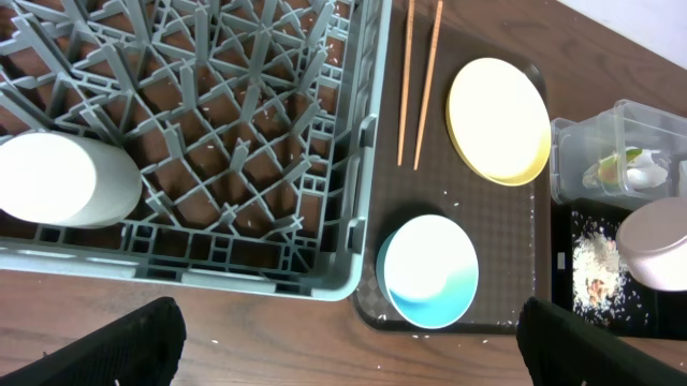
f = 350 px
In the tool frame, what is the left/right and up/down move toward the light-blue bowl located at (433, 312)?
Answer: right: 9.8 centimeters, then down: 22.0 centimeters
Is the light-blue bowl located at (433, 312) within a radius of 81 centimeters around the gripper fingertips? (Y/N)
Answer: Y
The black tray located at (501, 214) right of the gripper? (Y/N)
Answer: Y
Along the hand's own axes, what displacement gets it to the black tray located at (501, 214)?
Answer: right: 21.5 centimeters, then down: 16.6 centimeters, then forward: 34.8 centimeters
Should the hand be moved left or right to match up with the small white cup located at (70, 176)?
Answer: left
